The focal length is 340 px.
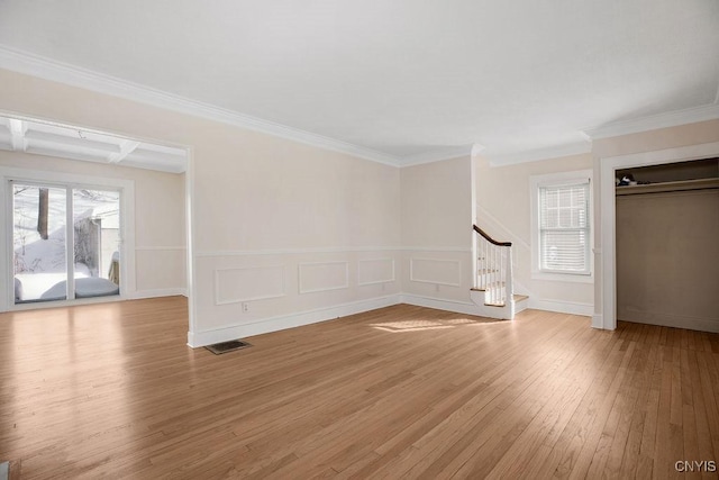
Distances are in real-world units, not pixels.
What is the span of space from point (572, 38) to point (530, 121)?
1.91m

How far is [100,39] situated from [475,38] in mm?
2777

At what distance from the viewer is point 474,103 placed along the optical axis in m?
3.74

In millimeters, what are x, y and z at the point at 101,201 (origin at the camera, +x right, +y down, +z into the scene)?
(-5175, -767, 6754)

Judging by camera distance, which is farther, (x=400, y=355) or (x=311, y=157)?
(x=311, y=157)

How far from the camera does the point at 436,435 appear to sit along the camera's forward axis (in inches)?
81.0

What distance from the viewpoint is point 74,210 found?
644 centimetres

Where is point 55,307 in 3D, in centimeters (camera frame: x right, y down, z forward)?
(-545, 121, 603)

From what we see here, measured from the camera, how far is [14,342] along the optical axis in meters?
3.99

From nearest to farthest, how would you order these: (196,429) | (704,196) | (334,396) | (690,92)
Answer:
(196,429)
(334,396)
(690,92)
(704,196)

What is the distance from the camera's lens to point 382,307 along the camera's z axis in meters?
5.88

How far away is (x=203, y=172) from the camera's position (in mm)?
3811

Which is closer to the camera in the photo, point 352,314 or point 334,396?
point 334,396

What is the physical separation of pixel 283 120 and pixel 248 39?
5.75ft

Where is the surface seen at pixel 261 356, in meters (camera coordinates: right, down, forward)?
(-1.01, 1.20, 3.45)

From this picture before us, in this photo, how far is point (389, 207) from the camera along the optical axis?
20.1 feet

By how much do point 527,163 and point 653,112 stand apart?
1.97m

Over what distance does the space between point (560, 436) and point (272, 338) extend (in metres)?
3.04

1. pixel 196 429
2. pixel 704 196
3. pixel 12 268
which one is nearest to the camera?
pixel 196 429

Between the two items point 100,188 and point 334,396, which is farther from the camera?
point 100,188

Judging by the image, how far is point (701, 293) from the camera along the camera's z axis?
13.9 feet

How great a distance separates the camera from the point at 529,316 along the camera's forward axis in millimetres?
5203

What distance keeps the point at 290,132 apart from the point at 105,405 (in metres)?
3.53
